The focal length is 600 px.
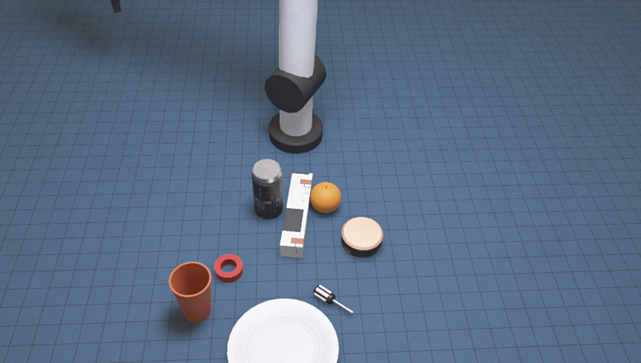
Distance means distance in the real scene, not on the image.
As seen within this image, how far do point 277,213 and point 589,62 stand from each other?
1.046 meters

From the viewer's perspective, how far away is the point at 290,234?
3.950 feet

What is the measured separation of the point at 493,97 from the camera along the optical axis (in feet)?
5.192

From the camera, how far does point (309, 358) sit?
1061 millimetres

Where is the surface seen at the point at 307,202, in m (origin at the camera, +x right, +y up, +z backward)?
(-0.028, -0.044, -1.264)

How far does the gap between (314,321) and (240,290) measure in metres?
0.160

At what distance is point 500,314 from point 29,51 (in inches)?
55.24

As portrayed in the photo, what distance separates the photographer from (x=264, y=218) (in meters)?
1.270

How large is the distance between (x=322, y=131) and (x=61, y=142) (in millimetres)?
620

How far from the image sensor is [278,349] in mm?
1071

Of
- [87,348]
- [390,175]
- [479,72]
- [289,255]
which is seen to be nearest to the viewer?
[87,348]

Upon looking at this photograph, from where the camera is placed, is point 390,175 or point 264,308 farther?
point 390,175

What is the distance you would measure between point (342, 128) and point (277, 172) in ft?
1.112

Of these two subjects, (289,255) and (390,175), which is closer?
(289,255)

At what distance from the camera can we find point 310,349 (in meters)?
1.074

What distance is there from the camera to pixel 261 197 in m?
1.222

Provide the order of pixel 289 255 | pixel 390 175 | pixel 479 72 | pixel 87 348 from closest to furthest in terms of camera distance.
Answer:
pixel 87 348 < pixel 289 255 < pixel 390 175 < pixel 479 72

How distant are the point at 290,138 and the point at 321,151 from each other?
82 mm

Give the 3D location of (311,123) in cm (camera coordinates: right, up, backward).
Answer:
(-2.2, 13.7, -141.4)

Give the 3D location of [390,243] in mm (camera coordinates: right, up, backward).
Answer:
(146, -129, -1245)

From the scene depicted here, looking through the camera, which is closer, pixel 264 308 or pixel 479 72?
pixel 264 308

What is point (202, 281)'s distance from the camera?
109.7 centimetres

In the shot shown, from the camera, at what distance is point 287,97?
1303mm
